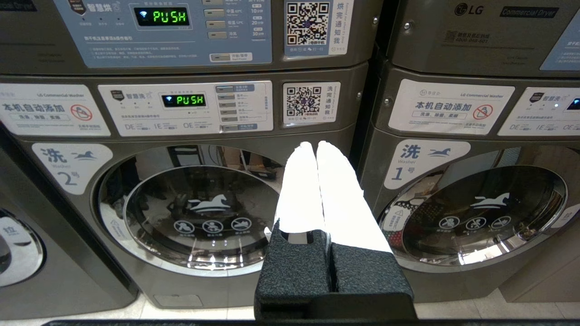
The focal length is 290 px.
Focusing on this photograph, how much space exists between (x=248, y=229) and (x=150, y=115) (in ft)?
1.37

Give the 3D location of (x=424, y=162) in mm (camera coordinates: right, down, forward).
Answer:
(281, -3, 627)

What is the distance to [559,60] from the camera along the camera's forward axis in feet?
1.52

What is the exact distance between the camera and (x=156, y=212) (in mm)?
731

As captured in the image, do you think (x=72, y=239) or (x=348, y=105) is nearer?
(x=348, y=105)

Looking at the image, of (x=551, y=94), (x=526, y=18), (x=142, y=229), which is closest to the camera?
(x=526, y=18)

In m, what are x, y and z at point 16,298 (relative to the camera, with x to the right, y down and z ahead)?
(-0.920, 0.449, 0.982)

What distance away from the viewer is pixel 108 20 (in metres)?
0.40

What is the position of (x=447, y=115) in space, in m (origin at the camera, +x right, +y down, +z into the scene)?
(0.286, -0.089, 0.543)

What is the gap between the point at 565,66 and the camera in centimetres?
47.0

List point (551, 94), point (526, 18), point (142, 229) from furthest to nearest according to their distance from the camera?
point (142, 229) > point (551, 94) > point (526, 18)

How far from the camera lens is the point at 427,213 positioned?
76.6 cm

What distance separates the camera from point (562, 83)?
49.2 cm

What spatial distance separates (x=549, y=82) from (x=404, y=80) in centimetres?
23.8

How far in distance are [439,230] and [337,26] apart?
25.45 inches

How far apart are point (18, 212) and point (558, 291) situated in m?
1.77

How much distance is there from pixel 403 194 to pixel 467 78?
11.86 inches

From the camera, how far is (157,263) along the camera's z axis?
873mm

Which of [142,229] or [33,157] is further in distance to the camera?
[142,229]

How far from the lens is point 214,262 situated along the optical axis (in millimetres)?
910

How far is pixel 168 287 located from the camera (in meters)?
1.01

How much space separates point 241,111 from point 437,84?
0.34m

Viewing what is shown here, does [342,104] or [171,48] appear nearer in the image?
[171,48]
